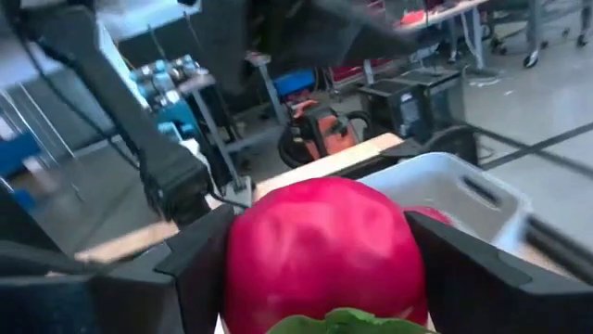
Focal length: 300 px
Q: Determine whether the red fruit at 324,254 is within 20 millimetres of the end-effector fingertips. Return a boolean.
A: false
